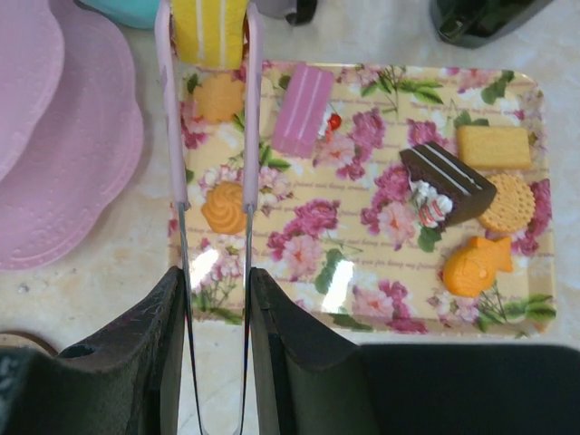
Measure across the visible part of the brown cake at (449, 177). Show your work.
Actual size ≈ 7.1 cm
Edge pixels: (428, 142), (474, 218)
Apparent size = sqrt((474 - 428)^2 + (218 - 142)^2) = 89 px
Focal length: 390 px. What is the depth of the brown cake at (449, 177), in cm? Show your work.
Distance = focal length * actual size / apparent size = 390 * 7.1 / 89 = 31.1 cm
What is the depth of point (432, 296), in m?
0.306
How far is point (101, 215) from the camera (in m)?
0.324
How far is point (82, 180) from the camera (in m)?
0.324
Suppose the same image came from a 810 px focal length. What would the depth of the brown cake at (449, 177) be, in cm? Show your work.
Distance = focal length * actual size / apparent size = 810 * 7.1 / 89 = 64.6 cm
